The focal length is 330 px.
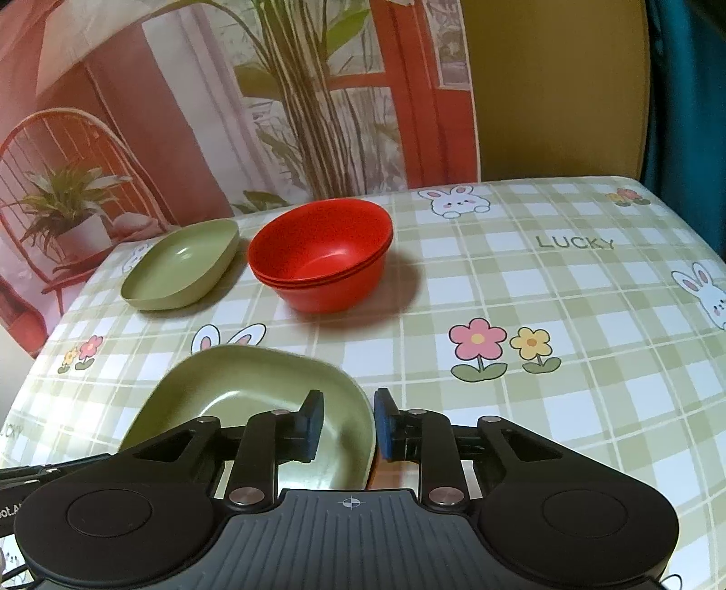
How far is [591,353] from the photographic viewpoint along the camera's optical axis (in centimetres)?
20.9

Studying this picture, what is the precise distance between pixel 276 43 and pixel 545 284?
0.43 meters

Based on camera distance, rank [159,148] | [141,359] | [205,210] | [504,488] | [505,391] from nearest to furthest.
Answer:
1. [504,488]
2. [505,391]
3. [141,359]
4. [159,148]
5. [205,210]

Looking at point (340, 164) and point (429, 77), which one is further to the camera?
point (340, 164)

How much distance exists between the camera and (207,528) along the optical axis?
45 mm

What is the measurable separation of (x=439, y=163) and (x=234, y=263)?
1.093 feet

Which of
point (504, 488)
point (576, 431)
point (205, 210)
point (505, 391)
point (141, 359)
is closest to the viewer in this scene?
point (504, 488)

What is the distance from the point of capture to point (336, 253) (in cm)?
33.3

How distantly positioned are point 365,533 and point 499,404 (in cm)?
18.7

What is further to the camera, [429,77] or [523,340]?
[429,77]

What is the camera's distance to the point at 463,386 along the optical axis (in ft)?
0.73

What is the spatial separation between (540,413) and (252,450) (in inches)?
7.62

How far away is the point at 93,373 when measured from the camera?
12.42 inches

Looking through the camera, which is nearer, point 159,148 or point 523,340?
point 523,340

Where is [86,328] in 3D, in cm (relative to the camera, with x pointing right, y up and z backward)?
(-37.5, -1.7, -38.5)

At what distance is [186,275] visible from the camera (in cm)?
39.7

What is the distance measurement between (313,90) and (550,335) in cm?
41.7

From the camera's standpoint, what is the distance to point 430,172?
1.591ft

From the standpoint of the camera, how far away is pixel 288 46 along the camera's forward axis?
33.7 centimetres

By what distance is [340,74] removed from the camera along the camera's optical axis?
0.38m

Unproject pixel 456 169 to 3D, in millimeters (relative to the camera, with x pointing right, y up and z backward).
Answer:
(168, 229, -478)

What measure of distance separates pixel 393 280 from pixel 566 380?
177mm

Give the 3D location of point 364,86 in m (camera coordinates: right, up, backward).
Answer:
(0.022, 0.312, -0.389)
